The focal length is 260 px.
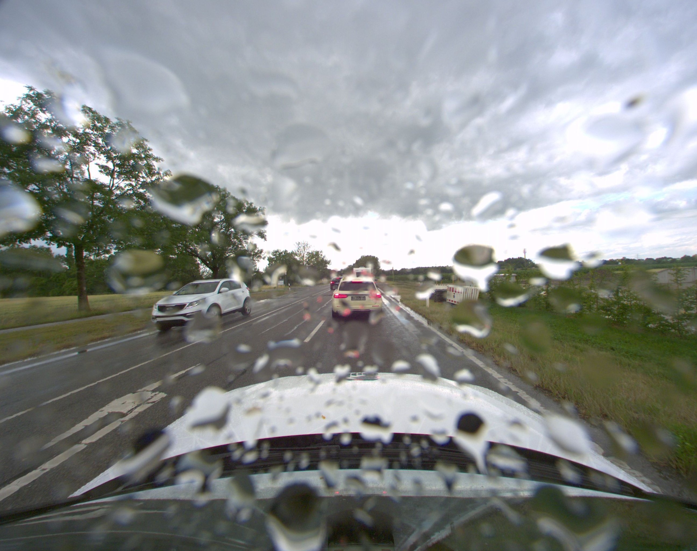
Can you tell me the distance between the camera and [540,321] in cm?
908

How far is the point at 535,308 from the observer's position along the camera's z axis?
10771 millimetres

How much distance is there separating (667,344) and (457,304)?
9047mm

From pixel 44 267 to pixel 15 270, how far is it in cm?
483

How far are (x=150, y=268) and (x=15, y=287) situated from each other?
29.7 meters

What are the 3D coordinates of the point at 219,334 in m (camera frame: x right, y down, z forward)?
(-3.77, 1.67, 7.32)

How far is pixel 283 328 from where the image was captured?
25.5 feet

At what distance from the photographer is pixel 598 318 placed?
26.1ft

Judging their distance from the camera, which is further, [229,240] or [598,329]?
[229,240]

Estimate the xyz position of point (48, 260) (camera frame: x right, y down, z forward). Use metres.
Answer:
(-79.94, -3.40, 68.39)

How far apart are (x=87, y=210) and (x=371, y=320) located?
14906mm

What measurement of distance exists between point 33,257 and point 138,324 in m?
93.8

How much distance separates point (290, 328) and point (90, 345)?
541cm

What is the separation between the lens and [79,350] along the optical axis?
257 inches

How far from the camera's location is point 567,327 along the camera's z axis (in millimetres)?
8061

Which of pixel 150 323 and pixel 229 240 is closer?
pixel 150 323

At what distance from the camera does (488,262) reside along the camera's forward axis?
1470 centimetres

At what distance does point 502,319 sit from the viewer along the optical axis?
9.32 meters

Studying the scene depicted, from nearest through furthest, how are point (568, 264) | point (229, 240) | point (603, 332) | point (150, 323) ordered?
point (603, 332), point (568, 264), point (150, 323), point (229, 240)

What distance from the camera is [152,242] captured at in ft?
58.7

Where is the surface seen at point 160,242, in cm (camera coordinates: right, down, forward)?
(-1343, -214, 1814)

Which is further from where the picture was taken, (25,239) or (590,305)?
(25,239)

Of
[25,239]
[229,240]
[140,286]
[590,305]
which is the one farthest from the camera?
[140,286]
